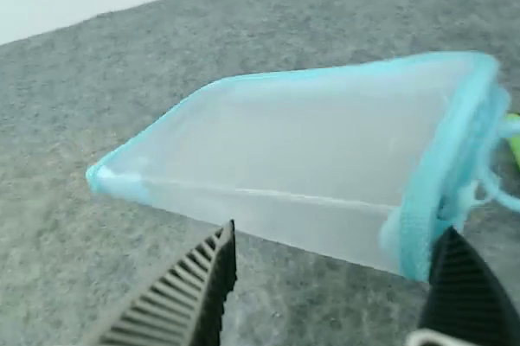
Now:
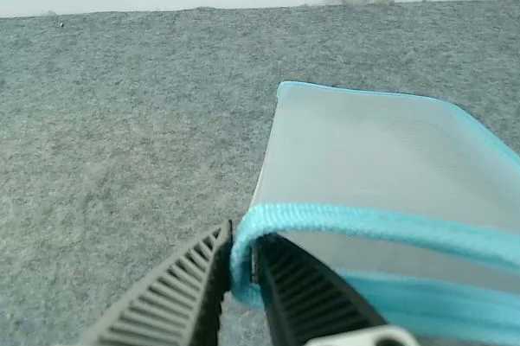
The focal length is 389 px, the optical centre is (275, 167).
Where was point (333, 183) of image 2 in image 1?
[256, 158]
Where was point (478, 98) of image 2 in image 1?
[374, 39]
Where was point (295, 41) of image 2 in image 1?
[198, 26]
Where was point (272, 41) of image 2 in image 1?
[176, 31]
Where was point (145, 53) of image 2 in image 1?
[55, 77]
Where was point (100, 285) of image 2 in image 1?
[70, 309]
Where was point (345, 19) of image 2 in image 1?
out of view
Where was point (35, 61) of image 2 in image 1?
out of view
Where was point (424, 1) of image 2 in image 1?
out of view
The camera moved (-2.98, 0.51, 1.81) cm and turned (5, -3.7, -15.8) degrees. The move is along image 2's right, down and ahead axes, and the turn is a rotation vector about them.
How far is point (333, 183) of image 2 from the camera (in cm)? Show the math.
Match in image 1: (256, 158)
Lens distortion: small
With the camera's turn undone = (256, 158) rotated by (-5, 3.7, 15.8) degrees = (279, 190)
Parallax in x = 279 - 333 = -54 px
Pixels from centre = 279 - 275 = 4 px
Depth = (focal length * move right - pixels from centre * move ahead) / parallax = (389 * (-2.98) - 4 * 1.81) / (-54) = (-1159.22 - 7.24) / (-54) = -1166.46 / (-54) = 21.6 cm
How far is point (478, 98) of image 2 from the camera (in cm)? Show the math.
Match in image 1: (374, 39)
Lens distortion: small
With the camera's turn undone = (374, 39) rotated by (-5, 3.7, 15.8) degrees = (425, 108)
Parallax in x = 425 - 478 = -53 px
Pixels from centre = 425 - 275 = 150 px
Depth = (focal length * move right - pixels from centre * move ahead) / parallax = (389 * (-2.98) - 150 * 1.81) / (-53) = (-1159.22 - 271.5) / (-53) = -1430.72 / (-53) = 27.0 cm
